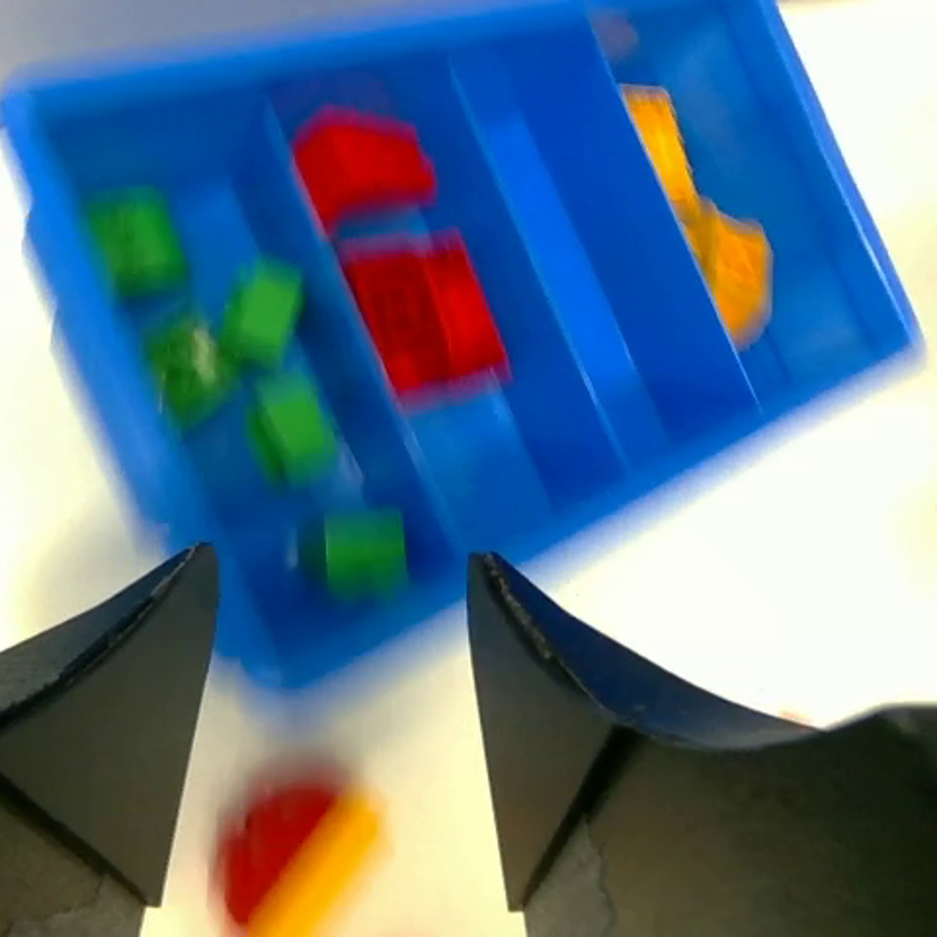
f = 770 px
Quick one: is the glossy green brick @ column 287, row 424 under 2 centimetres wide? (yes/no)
no

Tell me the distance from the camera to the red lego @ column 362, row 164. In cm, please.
roughly 30.0 centimetres

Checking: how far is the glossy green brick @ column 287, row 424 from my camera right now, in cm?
roughly 28.7 centimetres

